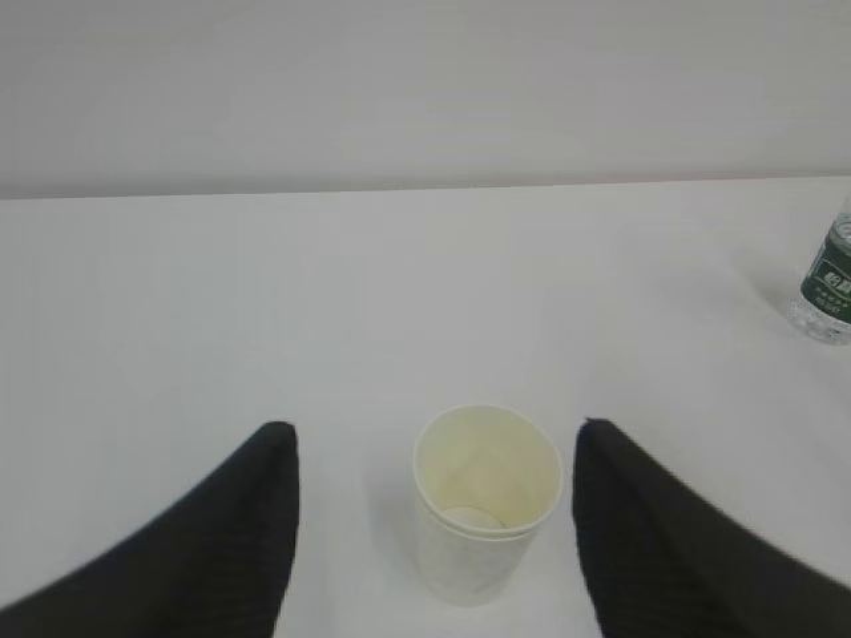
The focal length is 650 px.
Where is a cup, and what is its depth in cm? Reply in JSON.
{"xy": [488, 477], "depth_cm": 36.2}
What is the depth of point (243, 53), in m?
0.56
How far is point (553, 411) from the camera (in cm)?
45.0
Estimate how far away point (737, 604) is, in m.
0.07
